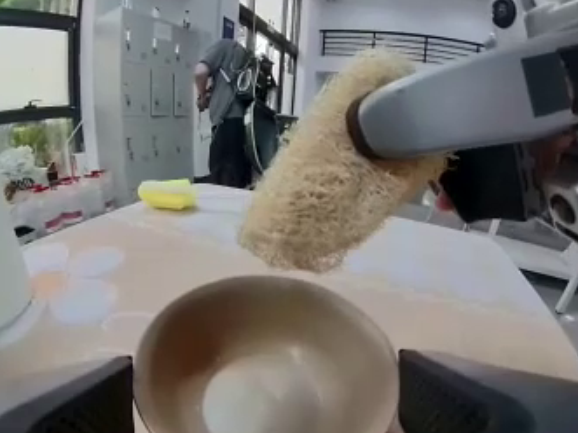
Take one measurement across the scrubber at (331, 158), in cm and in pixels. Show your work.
Actual size ~ 4.9 cm
Endpoints: (297, 121), (387, 218)
Apparent size = sqrt((387 - 297)**2 + (218 - 121)**2) = 132 px
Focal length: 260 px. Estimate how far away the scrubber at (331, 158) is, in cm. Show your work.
Distance = focal length * actual size / apparent size = 260 * 4.9 / 132 = 9.7 cm
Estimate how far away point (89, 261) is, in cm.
24.5
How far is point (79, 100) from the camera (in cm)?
207.7
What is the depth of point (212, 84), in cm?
143.8
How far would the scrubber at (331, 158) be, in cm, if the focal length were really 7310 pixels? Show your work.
Distance = focal length * actual size / apparent size = 7310 * 4.9 / 132 = 271.4 cm
